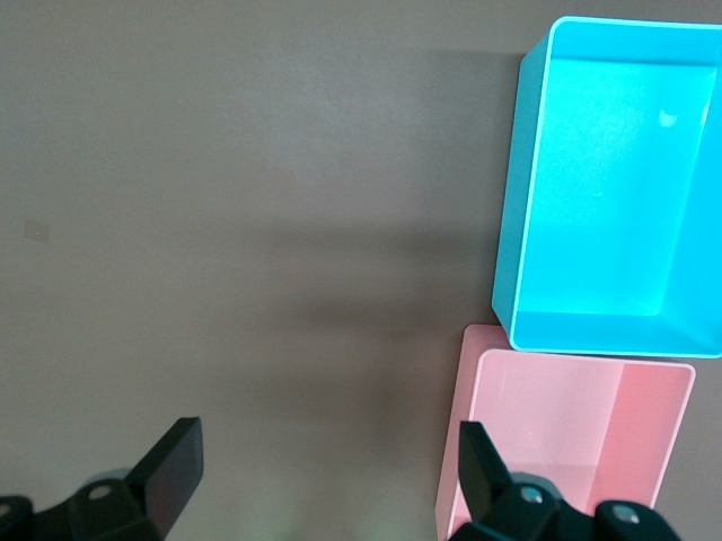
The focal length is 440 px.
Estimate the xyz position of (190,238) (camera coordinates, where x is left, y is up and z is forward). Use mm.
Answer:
(212, 41, 530)

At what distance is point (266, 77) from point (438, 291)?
1.058ft

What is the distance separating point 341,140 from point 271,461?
0.44 meters

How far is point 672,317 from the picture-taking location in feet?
1.77

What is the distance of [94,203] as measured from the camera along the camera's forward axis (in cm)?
51.8

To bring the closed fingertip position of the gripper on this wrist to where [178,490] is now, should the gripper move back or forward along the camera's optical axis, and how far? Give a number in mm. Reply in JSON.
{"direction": "back", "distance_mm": 33}

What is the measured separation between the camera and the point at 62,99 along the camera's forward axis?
1.604 ft

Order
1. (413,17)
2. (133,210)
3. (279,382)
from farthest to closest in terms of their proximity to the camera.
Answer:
(279,382) > (133,210) > (413,17)

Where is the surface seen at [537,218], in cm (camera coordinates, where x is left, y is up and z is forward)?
(-21.1, 6.6, 52.9)

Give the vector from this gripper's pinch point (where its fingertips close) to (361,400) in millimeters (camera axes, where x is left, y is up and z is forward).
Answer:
(-8, -113, 424)

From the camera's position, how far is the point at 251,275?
542 mm

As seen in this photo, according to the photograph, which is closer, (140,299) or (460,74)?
(460,74)

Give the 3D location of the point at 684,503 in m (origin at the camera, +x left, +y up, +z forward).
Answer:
(-0.469, -0.339, 0.635)

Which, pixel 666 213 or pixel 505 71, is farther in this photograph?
pixel 666 213

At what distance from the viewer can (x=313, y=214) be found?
52.5 centimetres

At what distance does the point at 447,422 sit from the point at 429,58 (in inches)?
18.14

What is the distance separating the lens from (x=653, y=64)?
48.6 cm

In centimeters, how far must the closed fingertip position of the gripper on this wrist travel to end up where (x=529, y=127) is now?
38.3

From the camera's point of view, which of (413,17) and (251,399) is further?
(251,399)

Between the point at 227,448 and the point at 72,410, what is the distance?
0.21m

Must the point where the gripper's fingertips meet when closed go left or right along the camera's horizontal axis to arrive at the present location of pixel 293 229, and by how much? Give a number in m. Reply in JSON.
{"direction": "left", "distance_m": 0.074}

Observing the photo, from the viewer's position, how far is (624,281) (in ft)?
1.80

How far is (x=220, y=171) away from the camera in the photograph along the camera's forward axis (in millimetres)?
511

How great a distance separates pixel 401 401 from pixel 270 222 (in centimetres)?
29.3

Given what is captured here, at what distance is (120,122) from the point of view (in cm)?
49.6

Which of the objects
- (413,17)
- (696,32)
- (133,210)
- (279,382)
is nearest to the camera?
(696,32)

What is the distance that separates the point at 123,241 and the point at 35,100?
180 millimetres
